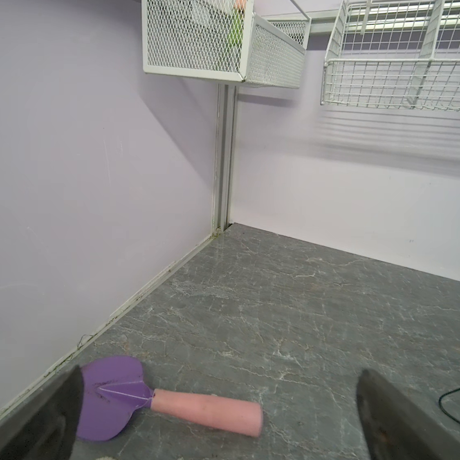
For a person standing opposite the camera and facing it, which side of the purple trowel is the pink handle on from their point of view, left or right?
left
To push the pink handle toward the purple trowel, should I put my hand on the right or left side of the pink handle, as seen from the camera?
right
